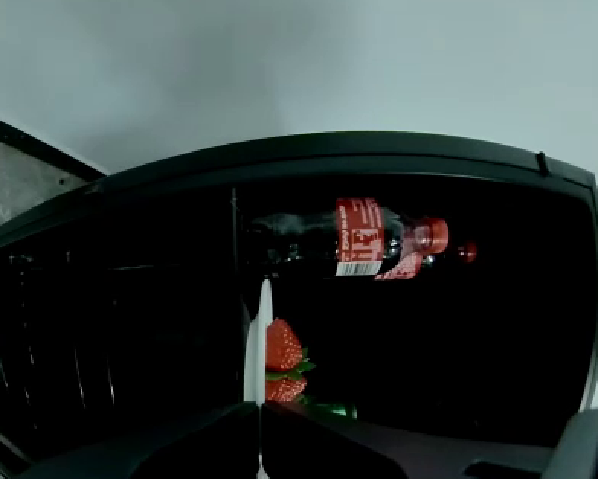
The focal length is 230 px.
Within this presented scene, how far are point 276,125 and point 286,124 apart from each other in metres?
0.023

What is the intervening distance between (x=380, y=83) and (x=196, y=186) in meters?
0.501

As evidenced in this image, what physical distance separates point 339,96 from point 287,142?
17.27 inches

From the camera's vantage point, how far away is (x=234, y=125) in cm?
55.9

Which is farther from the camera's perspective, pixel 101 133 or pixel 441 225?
pixel 101 133

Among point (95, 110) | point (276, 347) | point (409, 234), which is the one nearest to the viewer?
point (276, 347)

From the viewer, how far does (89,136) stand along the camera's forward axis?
0.456 meters

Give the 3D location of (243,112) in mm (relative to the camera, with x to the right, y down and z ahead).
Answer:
(-121, -309, 522)

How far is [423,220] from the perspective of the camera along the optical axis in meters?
0.180

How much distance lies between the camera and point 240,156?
0.159 meters

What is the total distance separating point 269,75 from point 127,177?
0.403 m

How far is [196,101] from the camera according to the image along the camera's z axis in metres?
0.465

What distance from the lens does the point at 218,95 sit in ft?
1.519

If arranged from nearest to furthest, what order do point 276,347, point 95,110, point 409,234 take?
point 276,347 → point 409,234 → point 95,110

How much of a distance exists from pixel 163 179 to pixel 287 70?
0.407 m

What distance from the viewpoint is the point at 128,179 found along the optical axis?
0.524 ft

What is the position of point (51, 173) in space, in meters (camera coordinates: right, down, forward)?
(-0.696, -0.238, 0.441)

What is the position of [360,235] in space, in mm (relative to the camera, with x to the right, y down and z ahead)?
(41, -3, 157)

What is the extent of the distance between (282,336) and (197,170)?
0.440ft

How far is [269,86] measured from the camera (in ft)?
1.513

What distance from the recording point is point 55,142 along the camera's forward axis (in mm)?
422

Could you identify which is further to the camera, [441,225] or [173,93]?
[173,93]

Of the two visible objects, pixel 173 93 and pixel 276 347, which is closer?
pixel 276 347
